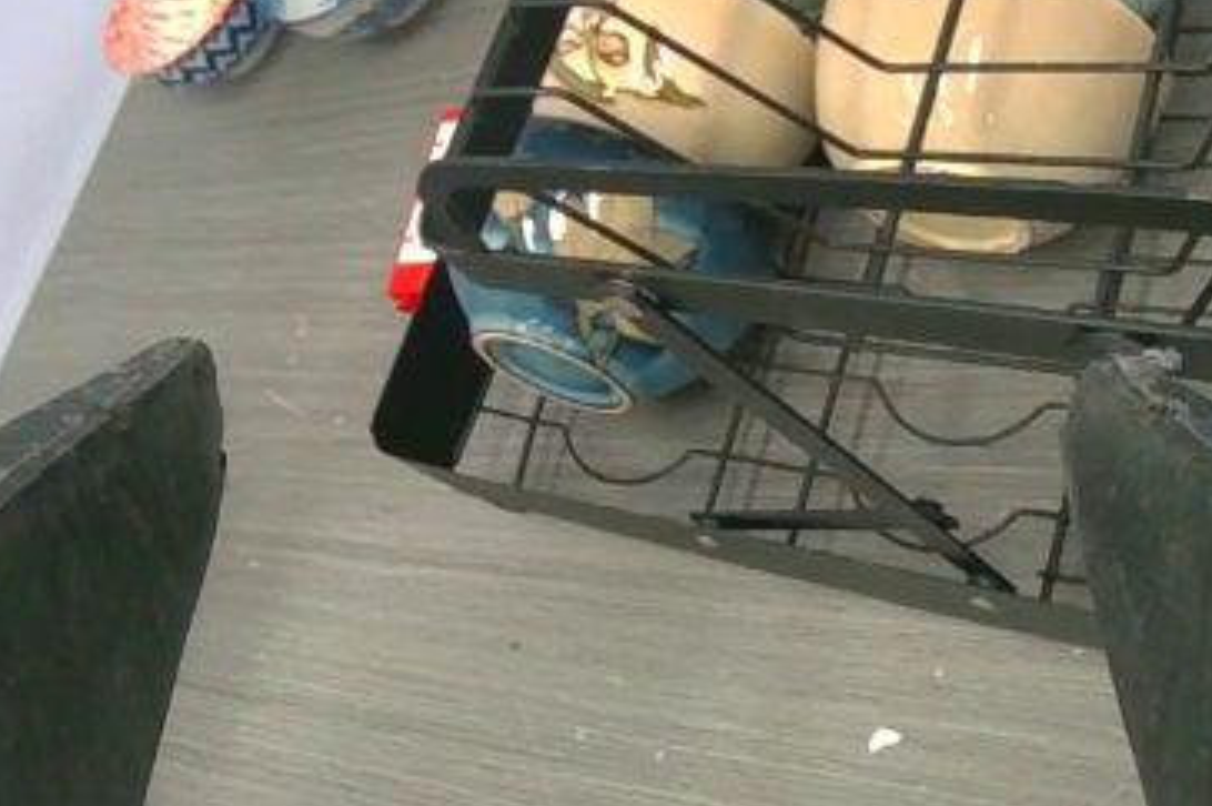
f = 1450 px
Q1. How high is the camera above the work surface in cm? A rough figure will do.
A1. 44 centimetres.

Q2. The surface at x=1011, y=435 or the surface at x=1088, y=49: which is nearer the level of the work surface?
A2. The surface at x=1011, y=435.

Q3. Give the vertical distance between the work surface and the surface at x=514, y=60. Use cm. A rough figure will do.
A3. 24 centimetres.

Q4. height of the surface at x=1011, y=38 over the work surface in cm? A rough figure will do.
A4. 11 centimetres.

